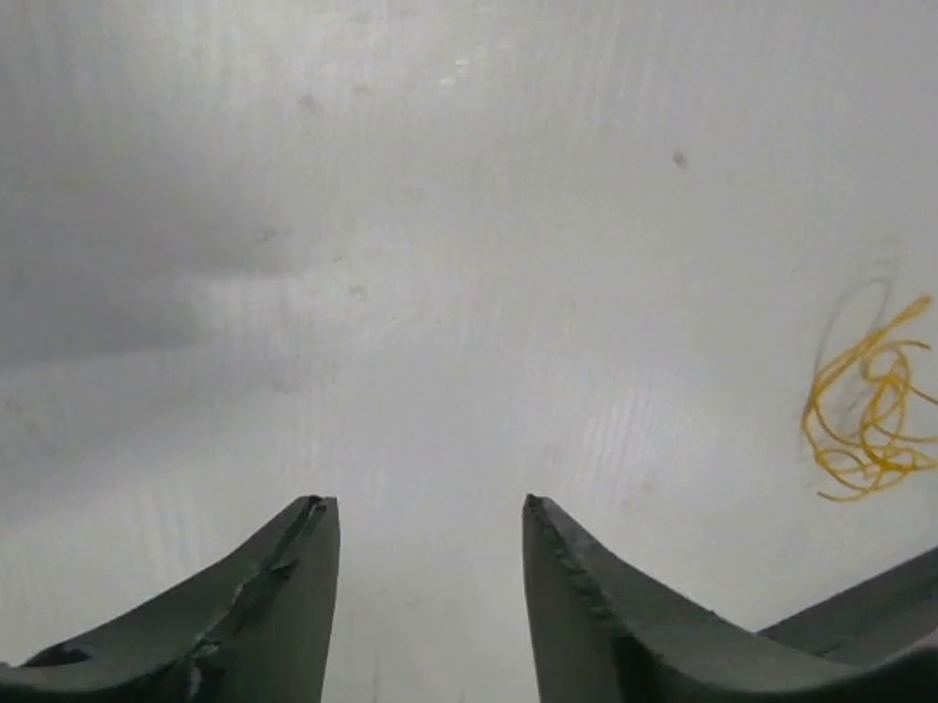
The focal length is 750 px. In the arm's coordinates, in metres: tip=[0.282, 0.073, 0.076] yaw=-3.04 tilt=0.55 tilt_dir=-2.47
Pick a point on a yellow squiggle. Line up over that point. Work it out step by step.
Yellow squiggle: pixel (869, 459)
Going straight down, the gripper lands at: (305, 353)
Gap right in the image ~ 0.301 m
Gap up in the image ~ -0.140 m
Image right, in the arm's axes = (cos(yaw), sin(yaw)) = (cos(-3.04), sin(-3.04)) = (-0.995, -0.101)
Image up, in the arm's axes = (-sin(yaw), cos(yaw)) = (0.101, -0.995)
Move = gap right * image right + gap up * image up = 0.301 * (-0.995, -0.101) + (-0.140) * (0.101, -0.995) = (-0.314, 0.109) m
Goal = tip + move = (0.282, 0.073) + (-0.314, 0.109) = (-0.032, 0.182) m
Length of the move = sqrt((-0.314)**2 + 0.109**2) = 0.332 m
Lined up before the move (within 0.02 m)? 0.332 >= 0.02, so no
